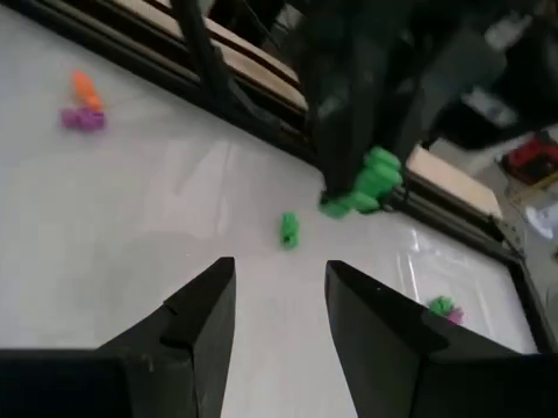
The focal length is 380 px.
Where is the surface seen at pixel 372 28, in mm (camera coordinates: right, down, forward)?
(36, -71, 151)

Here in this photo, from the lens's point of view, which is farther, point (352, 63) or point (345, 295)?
point (352, 63)

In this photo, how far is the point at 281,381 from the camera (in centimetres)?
28.9

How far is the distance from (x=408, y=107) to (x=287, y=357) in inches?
8.79

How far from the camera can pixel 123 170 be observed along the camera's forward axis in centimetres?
30.5

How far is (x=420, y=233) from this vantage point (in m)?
0.514

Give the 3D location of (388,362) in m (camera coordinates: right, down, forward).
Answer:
(0.020, 0.028, 0.069)

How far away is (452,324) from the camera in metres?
0.070

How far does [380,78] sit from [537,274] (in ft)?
10.513

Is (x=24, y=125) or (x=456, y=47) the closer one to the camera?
(x=456, y=47)

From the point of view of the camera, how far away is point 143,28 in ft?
1.251

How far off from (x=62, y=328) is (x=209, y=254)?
12.3cm

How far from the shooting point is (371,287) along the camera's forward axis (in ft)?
0.285

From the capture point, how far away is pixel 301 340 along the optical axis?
0.319m

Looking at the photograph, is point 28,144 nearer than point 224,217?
Yes

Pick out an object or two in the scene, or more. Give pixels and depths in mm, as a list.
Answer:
- held trinket (365, 184): 143 mm

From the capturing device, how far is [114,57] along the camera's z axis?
35.7 cm

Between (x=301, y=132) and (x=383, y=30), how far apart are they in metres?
0.306
